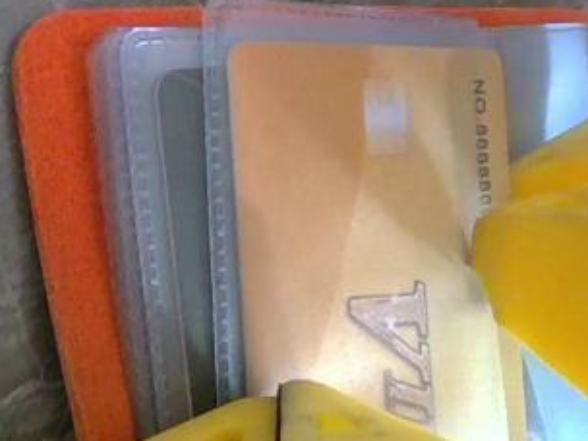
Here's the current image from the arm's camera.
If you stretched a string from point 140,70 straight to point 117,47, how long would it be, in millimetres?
4 mm
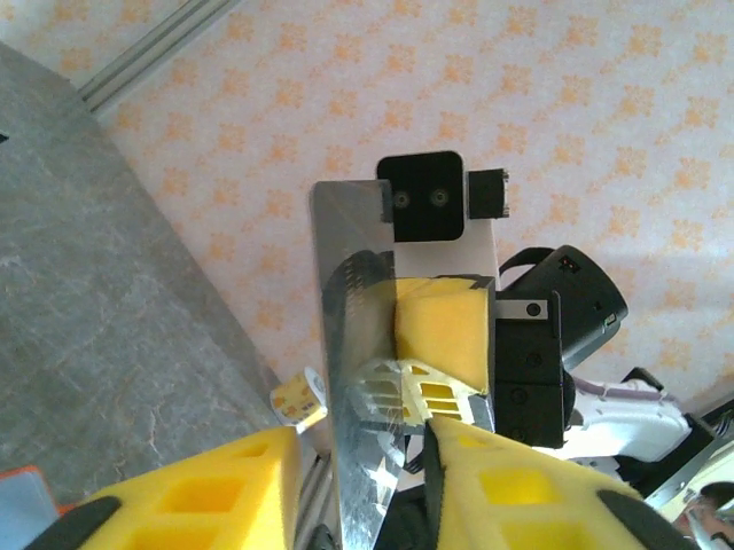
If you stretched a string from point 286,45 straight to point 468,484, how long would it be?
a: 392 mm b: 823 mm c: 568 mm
b
